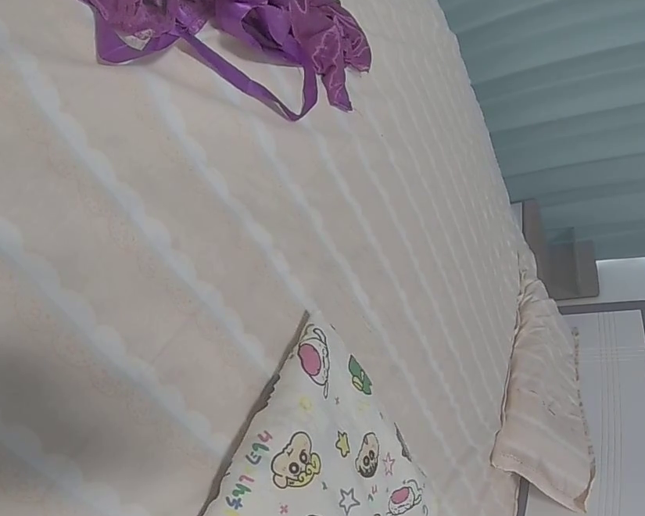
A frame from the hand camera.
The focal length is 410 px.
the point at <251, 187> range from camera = 14 inches.
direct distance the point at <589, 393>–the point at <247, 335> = 52 inches.
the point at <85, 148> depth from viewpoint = 9 inches.
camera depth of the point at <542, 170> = 62 inches.
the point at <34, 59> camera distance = 8 inches.
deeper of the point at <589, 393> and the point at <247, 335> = The point at <589, 393>.
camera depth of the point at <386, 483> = 14 inches.
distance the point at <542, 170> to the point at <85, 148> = 68 inches.
